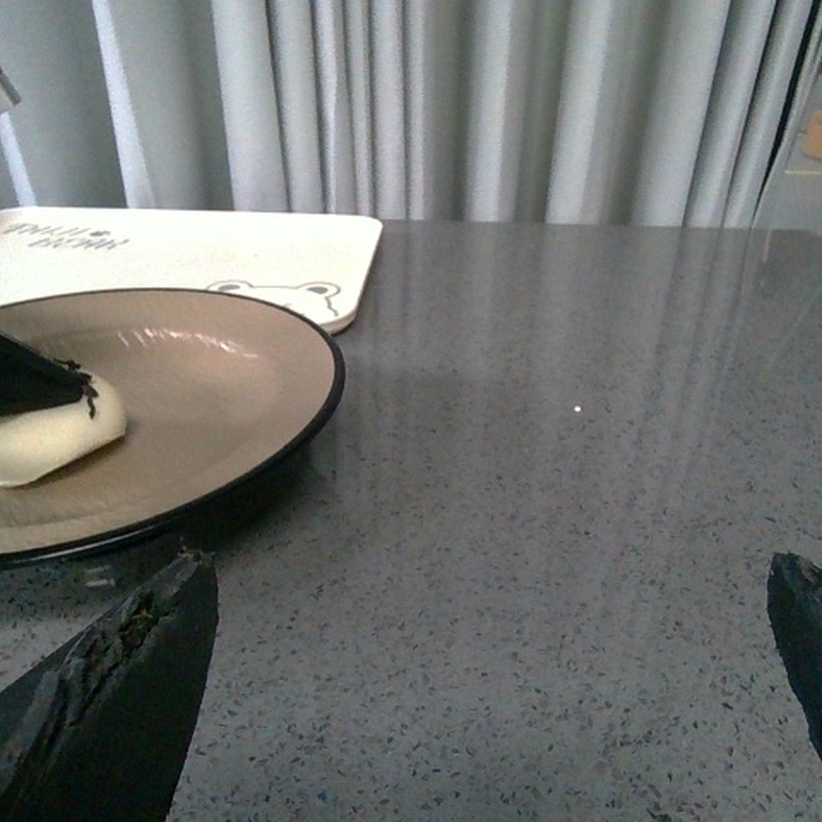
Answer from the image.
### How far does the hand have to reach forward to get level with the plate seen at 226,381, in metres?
0.228 metres

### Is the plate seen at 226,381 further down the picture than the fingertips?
no

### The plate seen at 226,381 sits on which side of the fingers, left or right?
left

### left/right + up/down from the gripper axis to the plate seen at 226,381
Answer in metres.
left: 0.105 metres, then down: 0.084 metres

